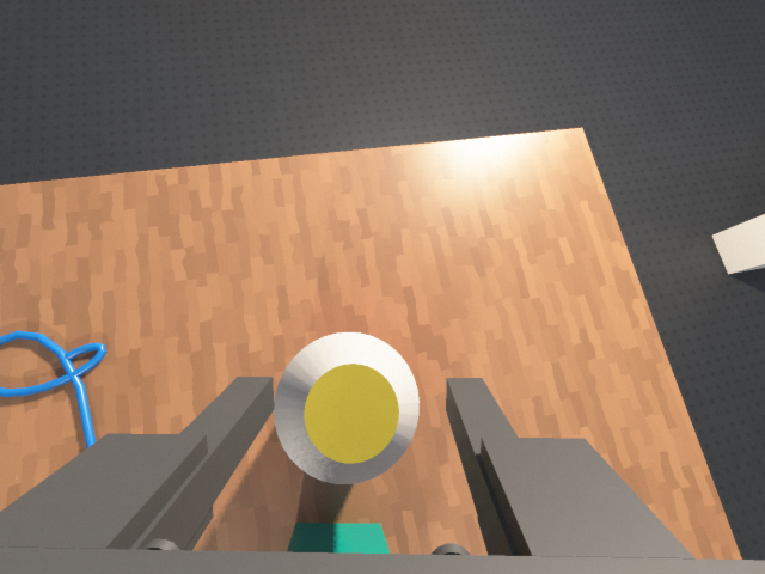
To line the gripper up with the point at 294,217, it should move 3 in to the left and 2 in up.
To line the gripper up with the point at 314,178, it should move 2 in to the left and 4 in up.
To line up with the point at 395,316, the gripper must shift right.
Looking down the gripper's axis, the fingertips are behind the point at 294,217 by 8 in.
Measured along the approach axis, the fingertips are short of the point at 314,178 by 8 in.
